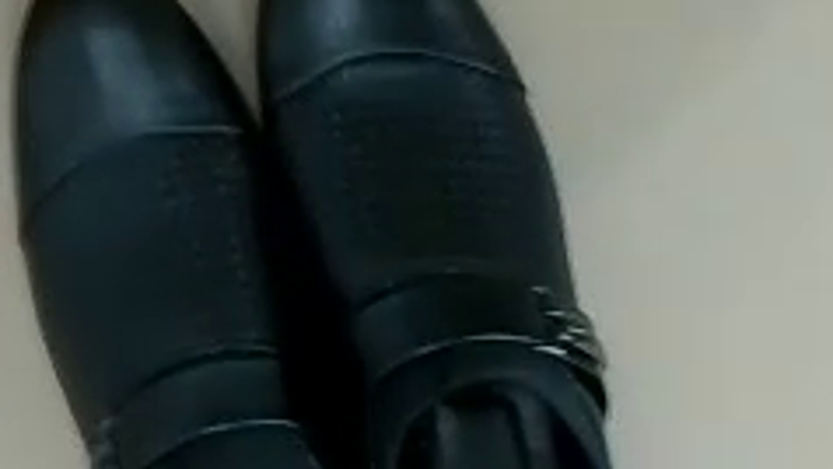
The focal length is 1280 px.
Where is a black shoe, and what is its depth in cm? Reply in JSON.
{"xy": [404, 134], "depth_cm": 36.8}
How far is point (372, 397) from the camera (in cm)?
36.1
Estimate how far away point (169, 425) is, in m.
0.35
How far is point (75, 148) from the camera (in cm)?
38.1
